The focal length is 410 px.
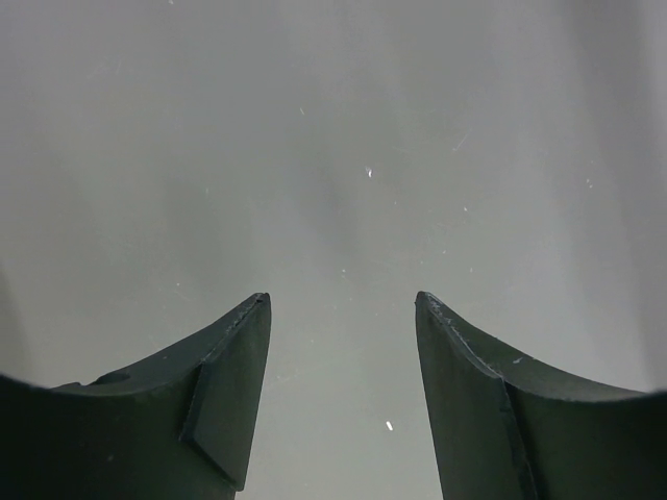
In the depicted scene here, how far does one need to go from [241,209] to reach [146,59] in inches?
4.11

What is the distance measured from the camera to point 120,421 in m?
0.052

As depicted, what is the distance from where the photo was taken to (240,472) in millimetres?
109

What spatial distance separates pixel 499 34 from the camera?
0.290m

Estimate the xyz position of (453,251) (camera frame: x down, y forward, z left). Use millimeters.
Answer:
(1, 300, -85)

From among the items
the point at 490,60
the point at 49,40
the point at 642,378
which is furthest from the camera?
the point at 642,378

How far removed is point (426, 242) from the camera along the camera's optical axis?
0.294m

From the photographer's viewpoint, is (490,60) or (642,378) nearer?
(490,60)

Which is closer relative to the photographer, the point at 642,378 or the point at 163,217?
the point at 163,217

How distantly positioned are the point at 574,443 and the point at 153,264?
250 millimetres

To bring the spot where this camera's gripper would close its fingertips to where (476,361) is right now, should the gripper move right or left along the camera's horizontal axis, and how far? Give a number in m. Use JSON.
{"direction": "right", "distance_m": 0.028}

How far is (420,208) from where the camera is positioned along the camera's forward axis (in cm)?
29.0

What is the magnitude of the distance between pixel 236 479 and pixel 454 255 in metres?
0.232

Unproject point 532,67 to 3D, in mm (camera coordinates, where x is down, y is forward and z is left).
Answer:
(-136, 298, -143)

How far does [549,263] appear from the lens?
0.319 meters

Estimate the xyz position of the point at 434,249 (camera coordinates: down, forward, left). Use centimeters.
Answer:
(-0.1, 29.6, -6.9)

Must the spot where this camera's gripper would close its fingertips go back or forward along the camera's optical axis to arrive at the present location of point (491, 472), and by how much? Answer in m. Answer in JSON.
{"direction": "back", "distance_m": 0.076}

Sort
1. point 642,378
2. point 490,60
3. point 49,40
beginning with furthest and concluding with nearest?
point 642,378, point 490,60, point 49,40

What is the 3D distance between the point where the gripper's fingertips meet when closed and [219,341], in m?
0.059

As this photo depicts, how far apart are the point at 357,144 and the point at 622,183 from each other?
0.737 feet

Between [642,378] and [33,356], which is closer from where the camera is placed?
[33,356]

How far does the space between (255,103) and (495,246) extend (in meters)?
0.200

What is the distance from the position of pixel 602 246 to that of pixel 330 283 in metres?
0.228

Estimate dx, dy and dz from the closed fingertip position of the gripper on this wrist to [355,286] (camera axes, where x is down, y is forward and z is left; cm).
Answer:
(0.6, 13.6, -1.1)

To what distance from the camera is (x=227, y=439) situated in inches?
3.82

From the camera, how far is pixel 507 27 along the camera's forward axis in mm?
291

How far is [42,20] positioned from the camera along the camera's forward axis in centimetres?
22.7
